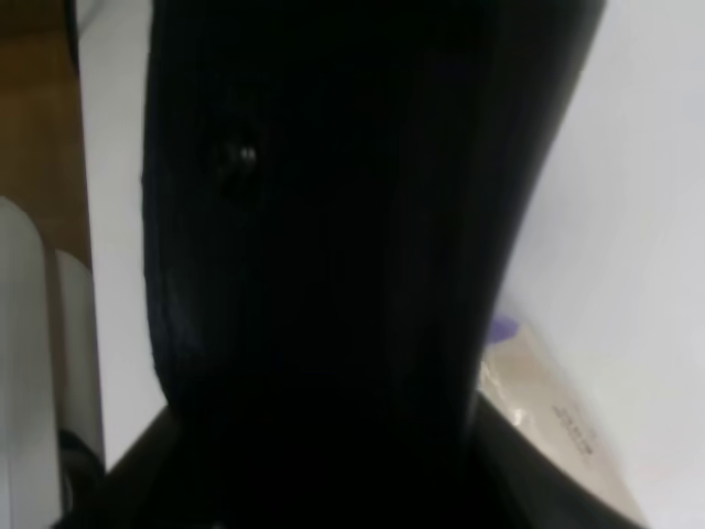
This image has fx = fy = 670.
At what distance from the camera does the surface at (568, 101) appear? The camera is 36.9 cm from the surface at (568, 101).
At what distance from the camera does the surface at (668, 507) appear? The camera is 32.5 cm from the surface at (668, 507).
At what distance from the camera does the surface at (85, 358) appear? The camera is 69.1 cm from the surface at (85, 358).
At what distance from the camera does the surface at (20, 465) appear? The camera is 48.3 cm from the surface at (20, 465).
